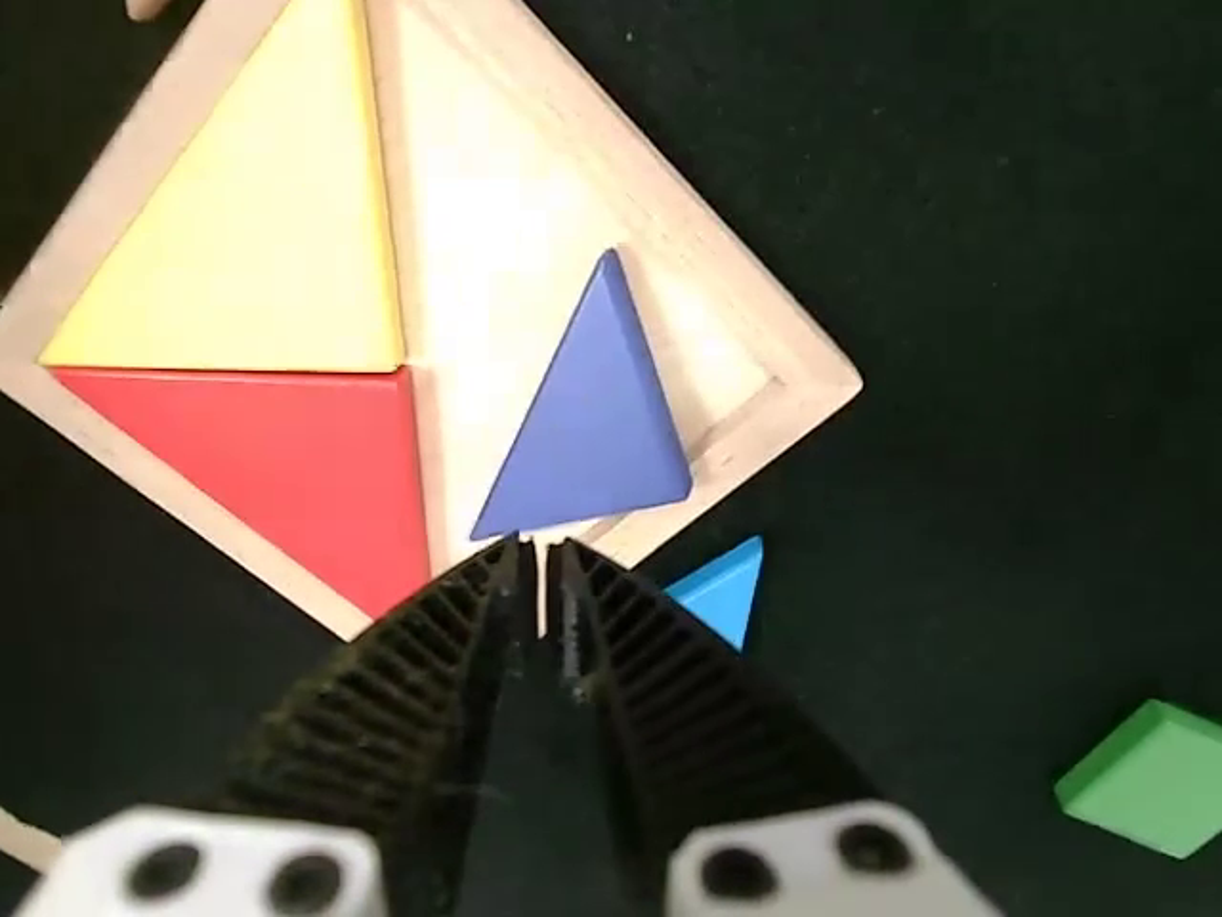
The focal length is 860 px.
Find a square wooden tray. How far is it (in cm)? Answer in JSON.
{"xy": [501, 201], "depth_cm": 15.1}
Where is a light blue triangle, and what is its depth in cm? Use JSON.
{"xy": [724, 591], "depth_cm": 18.2}
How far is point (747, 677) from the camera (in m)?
0.098
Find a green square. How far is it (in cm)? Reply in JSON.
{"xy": [1146, 774], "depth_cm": 20.2}
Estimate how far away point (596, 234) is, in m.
0.153
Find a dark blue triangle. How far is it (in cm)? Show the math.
Pixel: (594, 409)
Opposite edges: (538, 393), (688, 464)
Size in pixels = √((688 - 538)² + (464 - 393)²) = 166 px
True size ≈ 3.3 cm
Depth = focal length × true size / size in pixels = 860 × 3.3 / 166 = 17.1 cm
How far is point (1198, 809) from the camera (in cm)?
20.7
